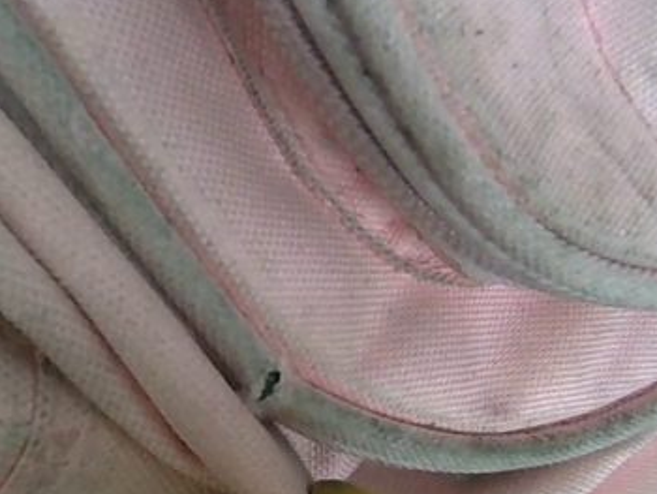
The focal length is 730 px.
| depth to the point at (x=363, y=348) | 0.083 m. |
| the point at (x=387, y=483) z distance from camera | 0.103 m. |
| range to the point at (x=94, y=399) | 0.072 m. |
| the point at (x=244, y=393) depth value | 0.077 m. |
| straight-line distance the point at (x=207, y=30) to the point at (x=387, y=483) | 0.067 m. |
